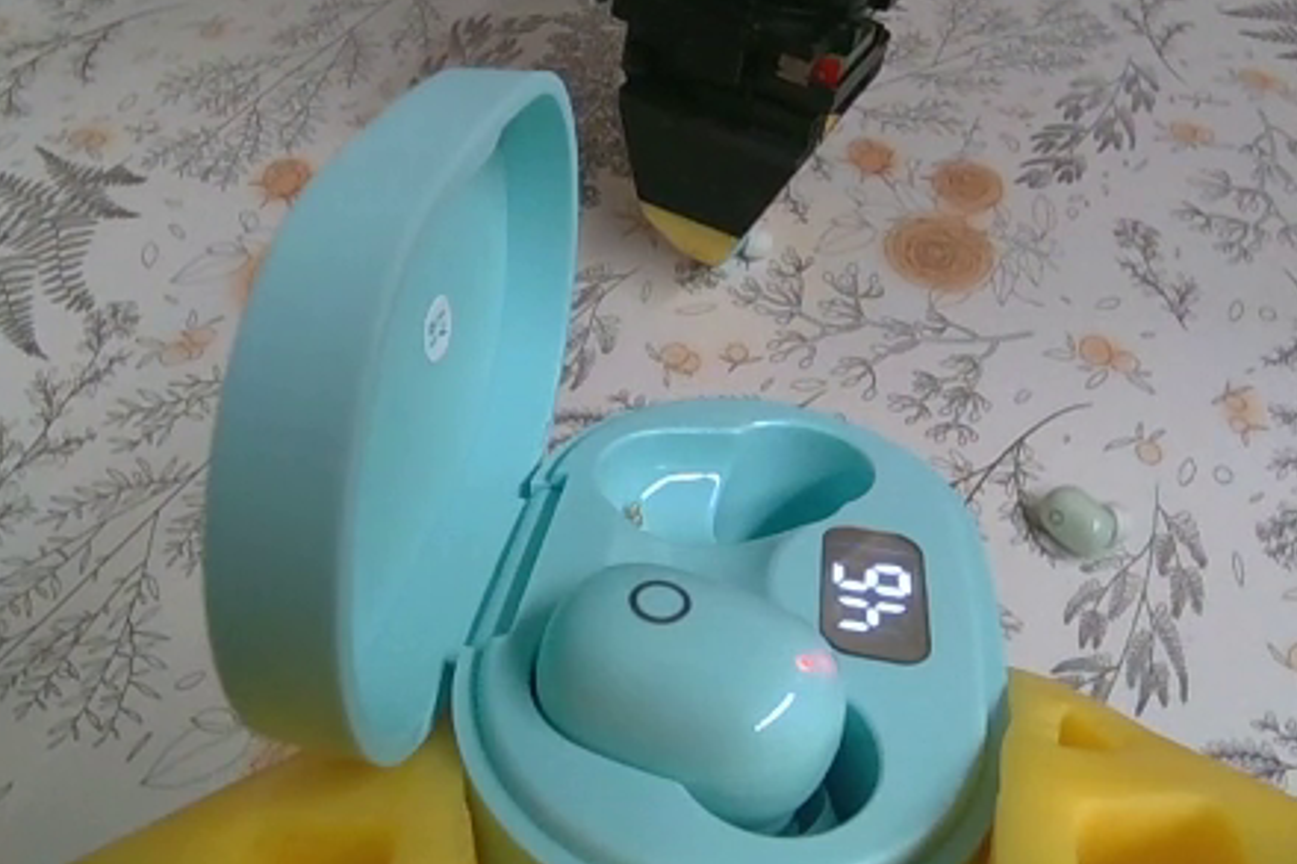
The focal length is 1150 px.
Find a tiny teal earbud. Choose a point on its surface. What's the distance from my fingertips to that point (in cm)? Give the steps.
Where the fingertips would meet: pixel (727, 752), depth ~ 9.4 cm
Tiny teal earbud: pixel (679, 676), depth ~ 7.2 cm
Ahead = object depth - fingertip depth = 7.2 - 9.4 = -2.2 cm
Right of the fingertips ~ -0.3 cm
Down from the fingertips ~ -1.3 cm
Total distance = sqrt(ahead**2 + right**2 + down**2) = sqrt((-2.2)**2 + (-0.3)**2 + (-1.3)**2) = 2.6 cm
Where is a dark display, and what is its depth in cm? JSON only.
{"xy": [876, 617], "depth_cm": 8.7}
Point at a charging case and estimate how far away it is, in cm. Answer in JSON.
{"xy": [396, 535], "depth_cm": 8.2}
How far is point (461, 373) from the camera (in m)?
0.096
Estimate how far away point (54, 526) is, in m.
0.320
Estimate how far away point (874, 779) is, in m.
0.075
